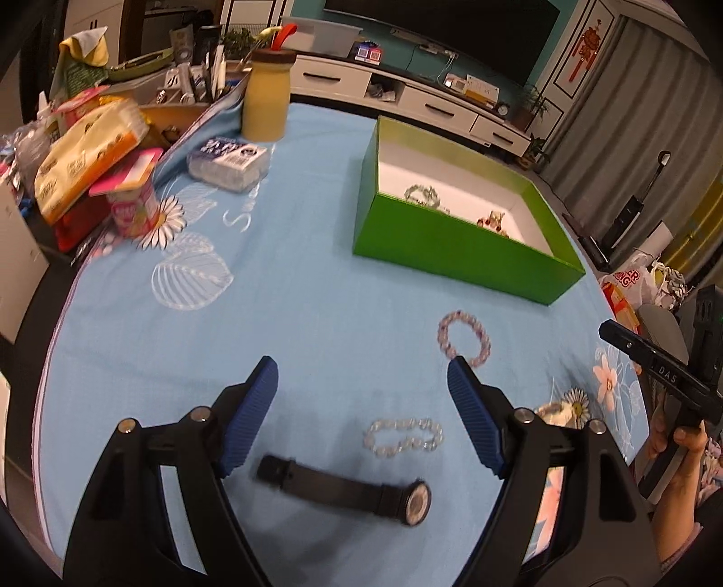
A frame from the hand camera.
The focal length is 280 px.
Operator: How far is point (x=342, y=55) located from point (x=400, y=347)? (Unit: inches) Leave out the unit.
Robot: 71.2
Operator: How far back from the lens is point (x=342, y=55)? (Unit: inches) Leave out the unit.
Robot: 49.7
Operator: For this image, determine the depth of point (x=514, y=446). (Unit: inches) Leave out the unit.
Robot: 2.4
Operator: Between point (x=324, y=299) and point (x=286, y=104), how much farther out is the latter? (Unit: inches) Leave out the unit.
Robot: 3.9
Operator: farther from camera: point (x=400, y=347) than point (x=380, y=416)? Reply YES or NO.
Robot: YES.
